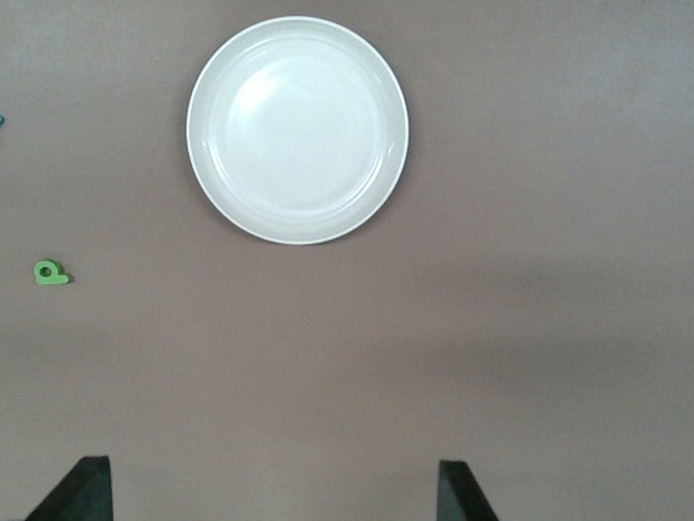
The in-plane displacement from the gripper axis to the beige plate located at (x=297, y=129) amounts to 0.3 cm left and 14.8 cm up.
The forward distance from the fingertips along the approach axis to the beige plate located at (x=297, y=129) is 36.8 cm.
